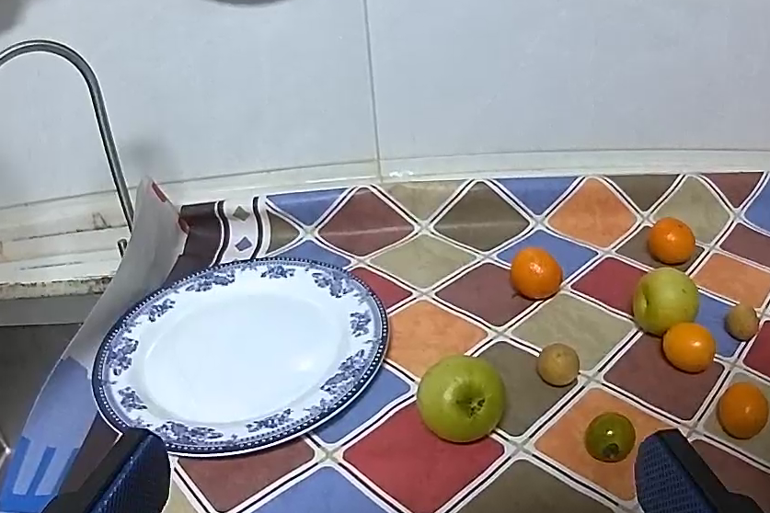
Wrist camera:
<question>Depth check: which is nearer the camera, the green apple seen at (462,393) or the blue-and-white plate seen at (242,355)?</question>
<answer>green apple</answer>
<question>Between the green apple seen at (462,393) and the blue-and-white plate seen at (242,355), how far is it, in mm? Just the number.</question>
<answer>176</answer>
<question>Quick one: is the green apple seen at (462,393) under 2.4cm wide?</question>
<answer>no</answer>
